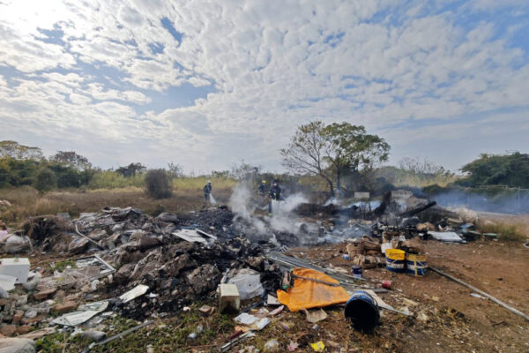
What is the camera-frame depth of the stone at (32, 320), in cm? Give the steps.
Opposite edges: (21, 321), (46, 318)
Actual size across the view ≈ 38.2 cm
Apparent size = √((46 − 21)² + (321 − 318)²) = 25 px
Focal length ≈ 230 px
Depth = focal length × actual size ÷ apparent size = 230 × 38.2 ÷ 25 = 351.4 cm
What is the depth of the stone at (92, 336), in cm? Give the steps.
Opposite edges: (81, 335), (106, 336)
Actual size across the view ≈ 33.1 cm
Apparent size = √((106 − 81)² + (336 − 335)²) = 25 px
Depth = focal length × actual size ÷ apparent size = 230 × 33.1 ÷ 25 = 304.5 cm
